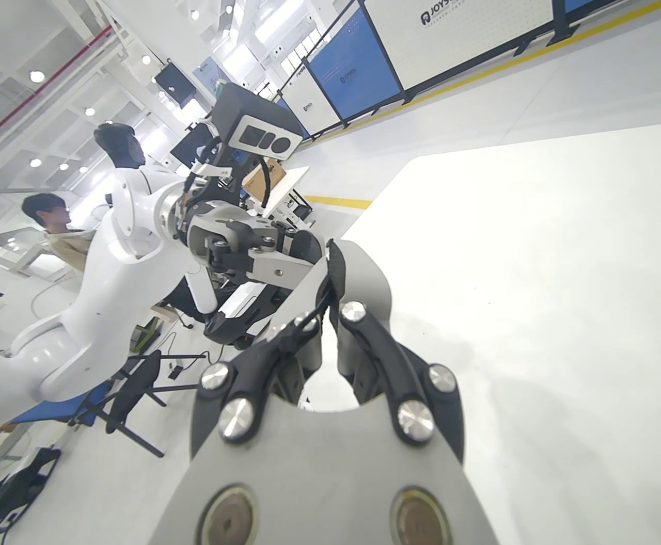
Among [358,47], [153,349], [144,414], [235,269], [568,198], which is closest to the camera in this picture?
[235,269]

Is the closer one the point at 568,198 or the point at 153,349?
the point at 568,198

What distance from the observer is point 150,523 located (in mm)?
1375

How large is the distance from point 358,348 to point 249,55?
6.422m

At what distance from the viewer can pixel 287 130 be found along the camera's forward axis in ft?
0.653

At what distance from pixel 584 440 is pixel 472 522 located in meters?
0.244

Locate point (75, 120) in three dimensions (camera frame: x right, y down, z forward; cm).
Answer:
(-485.5, -259.2, 426.4)

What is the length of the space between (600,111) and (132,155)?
2394 millimetres

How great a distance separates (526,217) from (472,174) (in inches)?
6.42

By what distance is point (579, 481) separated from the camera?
0.579 feet

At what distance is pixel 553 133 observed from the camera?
119.2cm

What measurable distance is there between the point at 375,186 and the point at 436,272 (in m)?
1.799

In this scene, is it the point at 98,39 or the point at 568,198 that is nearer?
the point at 568,198

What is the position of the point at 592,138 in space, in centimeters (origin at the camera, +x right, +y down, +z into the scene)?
(38.4, -18.0, 34.8)

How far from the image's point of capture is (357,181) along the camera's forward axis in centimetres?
231.0

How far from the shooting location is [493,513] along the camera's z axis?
0.629 feet

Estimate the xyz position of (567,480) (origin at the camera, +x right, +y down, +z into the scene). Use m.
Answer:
(0.182, 0.173, 0.180)

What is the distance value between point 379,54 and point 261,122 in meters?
3.197

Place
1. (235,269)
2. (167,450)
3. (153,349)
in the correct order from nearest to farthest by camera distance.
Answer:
1. (235,269)
2. (167,450)
3. (153,349)

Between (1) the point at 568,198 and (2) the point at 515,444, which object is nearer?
(2) the point at 515,444

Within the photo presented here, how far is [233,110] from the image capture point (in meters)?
0.171

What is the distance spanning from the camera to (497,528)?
0.610 feet

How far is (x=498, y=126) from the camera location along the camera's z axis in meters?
1.491
